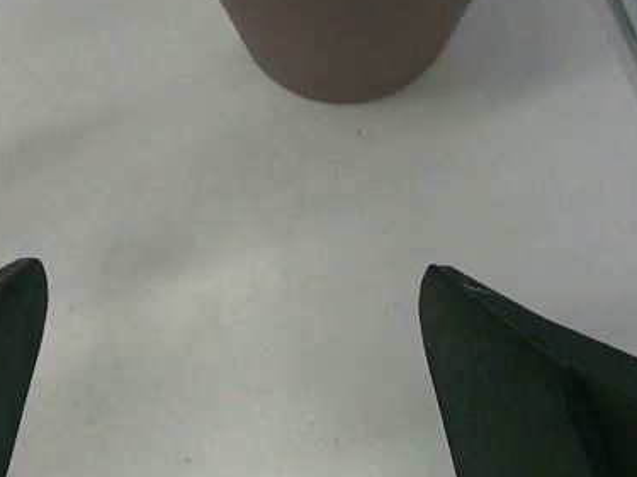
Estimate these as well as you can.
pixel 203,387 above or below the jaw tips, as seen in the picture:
Below
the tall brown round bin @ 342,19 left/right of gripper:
Right
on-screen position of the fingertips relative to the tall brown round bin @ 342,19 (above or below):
Below
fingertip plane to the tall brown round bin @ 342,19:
16.8 cm
